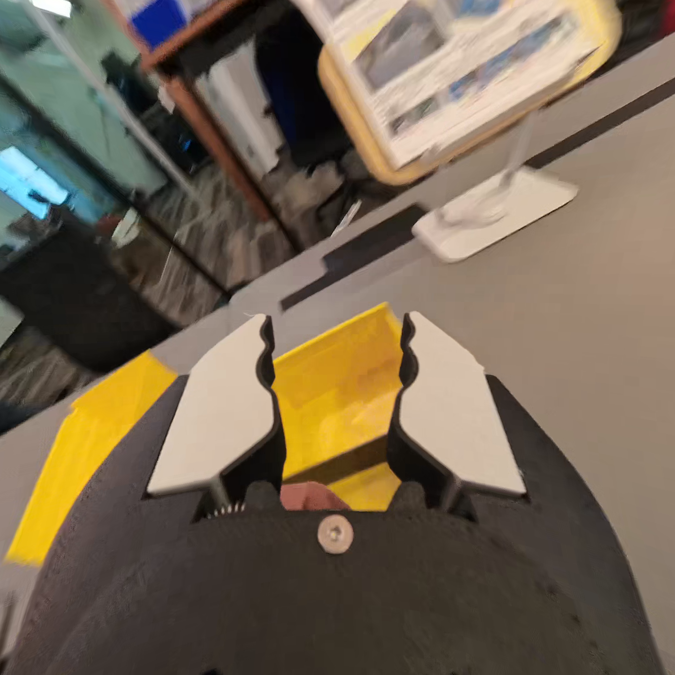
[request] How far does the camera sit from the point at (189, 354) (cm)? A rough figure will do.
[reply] About 69 centimeters
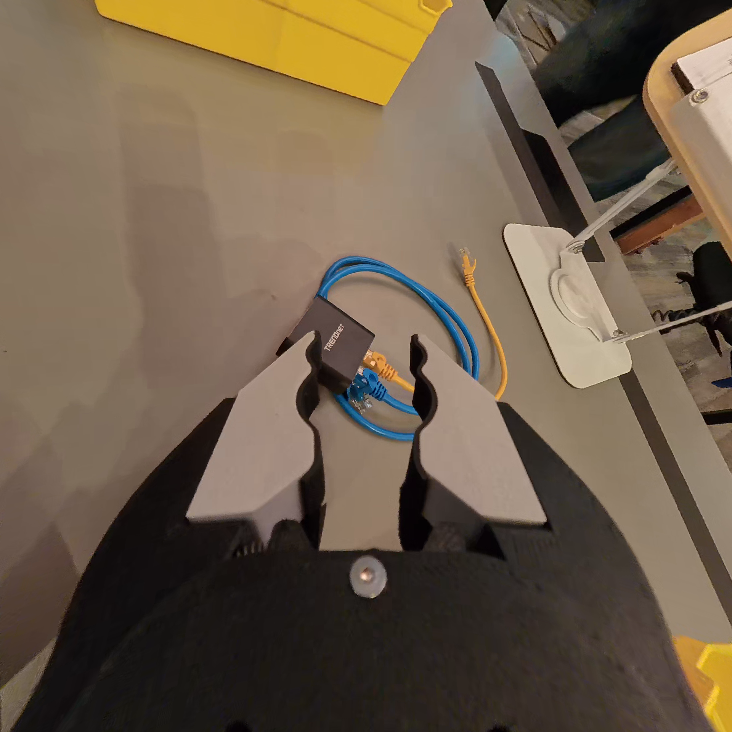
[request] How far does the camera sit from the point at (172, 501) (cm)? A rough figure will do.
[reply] About 6 centimeters
